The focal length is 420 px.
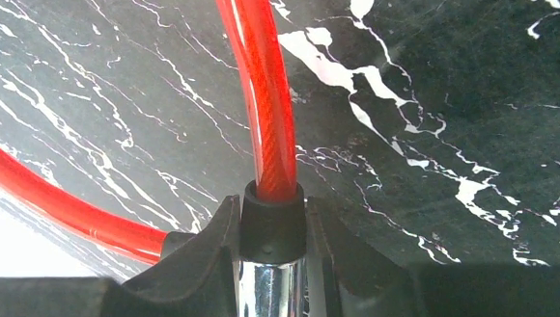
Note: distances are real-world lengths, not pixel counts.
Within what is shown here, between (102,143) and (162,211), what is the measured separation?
6.8cm

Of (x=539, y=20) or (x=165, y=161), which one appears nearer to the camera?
(x=539, y=20)

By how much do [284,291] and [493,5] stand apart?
0.346ft

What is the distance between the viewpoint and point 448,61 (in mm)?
116

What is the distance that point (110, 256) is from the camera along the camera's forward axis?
0.48 m

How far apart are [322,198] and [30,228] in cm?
52.9

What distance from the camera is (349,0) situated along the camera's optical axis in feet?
0.38

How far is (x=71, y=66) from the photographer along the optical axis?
20.5 cm

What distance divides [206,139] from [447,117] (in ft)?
0.37

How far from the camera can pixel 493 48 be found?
10.8 cm

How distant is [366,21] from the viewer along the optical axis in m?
0.12

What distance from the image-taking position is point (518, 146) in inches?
5.04

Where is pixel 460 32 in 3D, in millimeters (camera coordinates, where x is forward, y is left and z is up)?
(109, -48, 33)

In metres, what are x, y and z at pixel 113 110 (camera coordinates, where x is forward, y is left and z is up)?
(0.221, 0.088, 0.025)

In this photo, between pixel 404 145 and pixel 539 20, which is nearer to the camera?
pixel 539 20

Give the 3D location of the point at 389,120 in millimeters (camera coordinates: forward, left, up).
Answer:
(143, -38, 13)

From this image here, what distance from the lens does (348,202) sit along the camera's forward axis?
0.624ft

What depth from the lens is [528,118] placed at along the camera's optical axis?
0.12 m

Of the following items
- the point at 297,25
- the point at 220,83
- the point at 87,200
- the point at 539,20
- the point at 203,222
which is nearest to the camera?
the point at 539,20

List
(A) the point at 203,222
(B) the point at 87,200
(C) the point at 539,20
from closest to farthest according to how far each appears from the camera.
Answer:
(C) the point at 539,20 < (A) the point at 203,222 < (B) the point at 87,200

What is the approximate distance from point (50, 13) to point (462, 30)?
167mm

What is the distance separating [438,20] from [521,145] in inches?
1.94

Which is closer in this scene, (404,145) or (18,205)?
(404,145)
